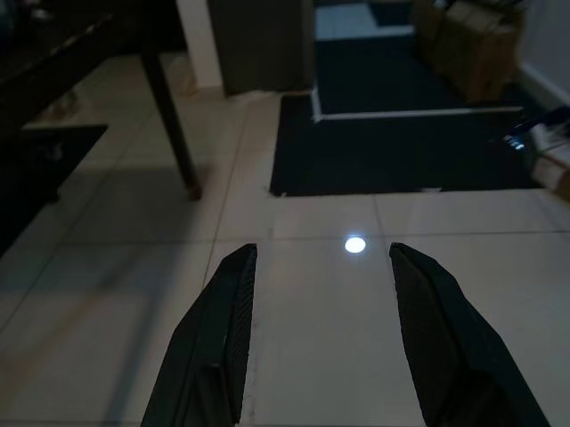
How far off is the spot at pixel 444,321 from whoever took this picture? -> Maybe 7.5 centimetres.
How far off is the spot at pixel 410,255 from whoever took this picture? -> Maybe 10.1 centimetres.
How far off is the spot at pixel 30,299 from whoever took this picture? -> Maybe 108.5 centimetres.
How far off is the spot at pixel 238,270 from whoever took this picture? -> Maybe 9.2 centimetres.
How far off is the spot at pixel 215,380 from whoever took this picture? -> Maybe 6.8 centimetres.
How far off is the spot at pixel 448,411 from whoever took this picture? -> Maybe 7.2 centimetres.
